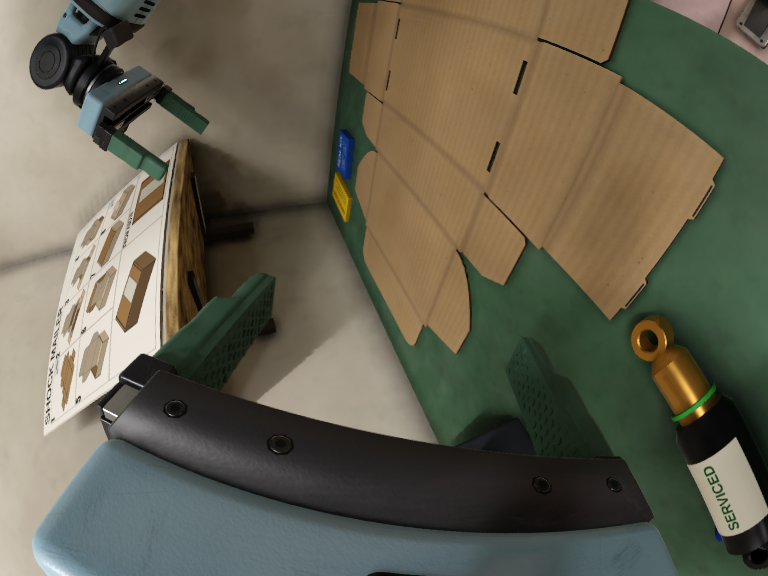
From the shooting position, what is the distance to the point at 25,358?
37.8cm

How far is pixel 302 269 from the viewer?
0.627 m

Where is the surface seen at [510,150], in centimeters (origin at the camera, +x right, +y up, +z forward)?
(9.7, 10.5, 24.2)

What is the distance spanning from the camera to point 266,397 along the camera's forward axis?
0.462 meters

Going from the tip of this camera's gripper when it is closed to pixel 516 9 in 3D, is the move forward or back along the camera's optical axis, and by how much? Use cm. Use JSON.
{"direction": "forward", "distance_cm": 3.8}

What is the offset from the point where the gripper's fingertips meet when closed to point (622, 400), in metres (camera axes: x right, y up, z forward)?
(0.152, -0.057, 0.036)

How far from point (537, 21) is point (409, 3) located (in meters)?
0.200

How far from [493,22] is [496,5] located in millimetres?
15

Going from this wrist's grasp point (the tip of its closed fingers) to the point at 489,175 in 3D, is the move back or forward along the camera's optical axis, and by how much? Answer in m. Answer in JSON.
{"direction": "forward", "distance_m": 0.120}

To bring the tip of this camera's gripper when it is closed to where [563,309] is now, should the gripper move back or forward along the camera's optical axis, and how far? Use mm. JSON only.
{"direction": "forward", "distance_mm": 78}

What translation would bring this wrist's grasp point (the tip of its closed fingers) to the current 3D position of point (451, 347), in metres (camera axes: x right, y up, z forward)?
(0.069, -0.049, 0.229)

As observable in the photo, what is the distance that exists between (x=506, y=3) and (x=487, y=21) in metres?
0.026

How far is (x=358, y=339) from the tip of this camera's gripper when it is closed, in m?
0.410

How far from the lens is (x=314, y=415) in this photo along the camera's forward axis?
45.9cm

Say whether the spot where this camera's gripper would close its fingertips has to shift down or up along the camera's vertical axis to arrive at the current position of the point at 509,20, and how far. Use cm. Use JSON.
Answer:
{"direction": "up", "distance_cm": 21.9}

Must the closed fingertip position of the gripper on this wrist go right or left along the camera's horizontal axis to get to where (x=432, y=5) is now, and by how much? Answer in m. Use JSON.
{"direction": "right", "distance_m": 0.043}

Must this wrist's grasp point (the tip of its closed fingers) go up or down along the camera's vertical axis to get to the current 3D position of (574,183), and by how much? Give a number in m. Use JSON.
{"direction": "up", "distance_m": 0.085}

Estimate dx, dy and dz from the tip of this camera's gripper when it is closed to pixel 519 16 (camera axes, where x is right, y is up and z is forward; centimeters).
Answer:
(9.3, 21.6, 3.8)

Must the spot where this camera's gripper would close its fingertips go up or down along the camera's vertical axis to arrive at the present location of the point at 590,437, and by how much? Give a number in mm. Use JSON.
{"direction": "down", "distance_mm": 30}

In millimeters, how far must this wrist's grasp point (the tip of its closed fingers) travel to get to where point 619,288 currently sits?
141
